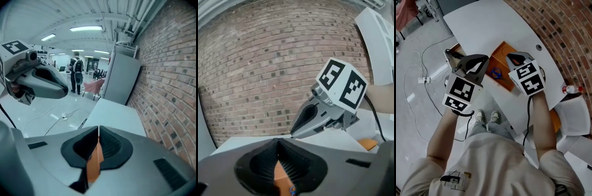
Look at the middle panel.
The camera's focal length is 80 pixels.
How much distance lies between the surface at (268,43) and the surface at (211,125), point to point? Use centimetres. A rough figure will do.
approx. 126cm
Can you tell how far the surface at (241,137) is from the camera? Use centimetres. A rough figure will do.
approx. 66cm
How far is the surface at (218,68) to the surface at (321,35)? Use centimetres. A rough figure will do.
approx. 116cm
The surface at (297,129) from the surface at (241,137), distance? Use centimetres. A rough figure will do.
approx. 86cm
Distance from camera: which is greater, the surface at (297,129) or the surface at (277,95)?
the surface at (277,95)
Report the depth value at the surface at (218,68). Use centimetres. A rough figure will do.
approx. 55cm
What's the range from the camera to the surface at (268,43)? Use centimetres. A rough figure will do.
approx. 61cm
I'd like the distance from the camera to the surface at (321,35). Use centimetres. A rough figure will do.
approx. 68cm
